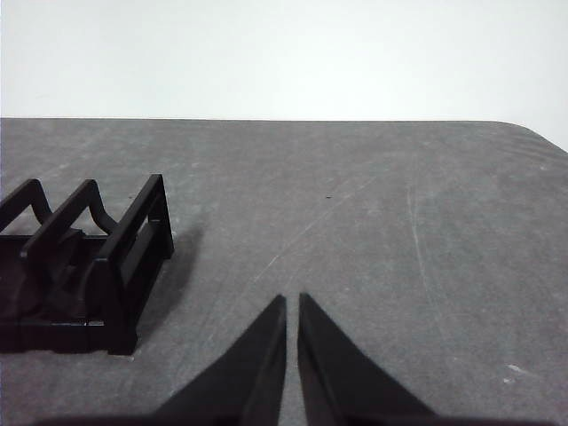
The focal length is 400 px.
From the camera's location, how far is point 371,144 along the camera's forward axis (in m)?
0.632

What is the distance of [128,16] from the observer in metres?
0.636

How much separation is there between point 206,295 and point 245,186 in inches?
7.76

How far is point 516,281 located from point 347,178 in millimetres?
234

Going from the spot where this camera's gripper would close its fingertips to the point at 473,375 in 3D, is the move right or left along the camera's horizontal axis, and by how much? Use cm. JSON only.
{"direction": "right", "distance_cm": 11.7}

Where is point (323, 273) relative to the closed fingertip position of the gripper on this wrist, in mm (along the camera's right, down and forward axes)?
(27, 24, 224)

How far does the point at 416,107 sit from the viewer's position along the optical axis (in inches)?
28.04

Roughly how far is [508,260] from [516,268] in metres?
0.012

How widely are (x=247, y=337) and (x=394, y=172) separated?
47.4 cm

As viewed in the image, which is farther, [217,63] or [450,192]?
[217,63]

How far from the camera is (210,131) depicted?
665 mm

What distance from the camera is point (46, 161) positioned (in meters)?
0.542

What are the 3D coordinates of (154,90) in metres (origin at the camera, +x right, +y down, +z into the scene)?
(-0.234, -0.210, 0.691)

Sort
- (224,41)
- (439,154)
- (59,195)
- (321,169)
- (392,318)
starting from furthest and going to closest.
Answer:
(224,41) → (439,154) → (321,169) → (59,195) → (392,318)

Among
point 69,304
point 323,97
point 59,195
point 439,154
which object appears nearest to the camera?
point 69,304

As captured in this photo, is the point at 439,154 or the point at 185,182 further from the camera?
the point at 439,154

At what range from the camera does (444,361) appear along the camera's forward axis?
0.882 feet

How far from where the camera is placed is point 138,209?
285 mm

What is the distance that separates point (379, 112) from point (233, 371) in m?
0.691

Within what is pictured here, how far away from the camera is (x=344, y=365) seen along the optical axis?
0.264ft

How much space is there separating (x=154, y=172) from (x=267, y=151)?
6.50 inches

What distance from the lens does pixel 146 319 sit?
29.7 cm

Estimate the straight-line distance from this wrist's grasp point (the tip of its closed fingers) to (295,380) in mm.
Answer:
153

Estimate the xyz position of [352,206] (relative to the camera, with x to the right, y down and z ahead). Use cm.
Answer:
(7.0, -0.6, 45.4)

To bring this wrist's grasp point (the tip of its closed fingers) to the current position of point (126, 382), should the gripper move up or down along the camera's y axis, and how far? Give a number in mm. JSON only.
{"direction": "down", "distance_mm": 77}

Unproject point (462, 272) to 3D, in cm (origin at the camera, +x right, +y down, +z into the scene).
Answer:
(15.1, 5.3, 35.3)

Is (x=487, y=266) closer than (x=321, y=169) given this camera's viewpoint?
Yes
